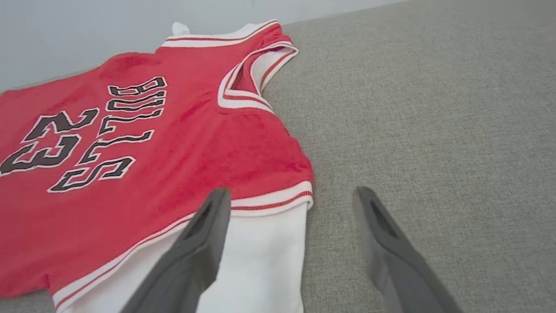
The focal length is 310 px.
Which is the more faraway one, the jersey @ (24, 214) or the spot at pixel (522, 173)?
the jersey @ (24, 214)
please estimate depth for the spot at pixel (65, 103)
0.347 m
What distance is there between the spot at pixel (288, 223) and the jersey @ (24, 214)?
0.206 m
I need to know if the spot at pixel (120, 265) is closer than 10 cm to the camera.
no
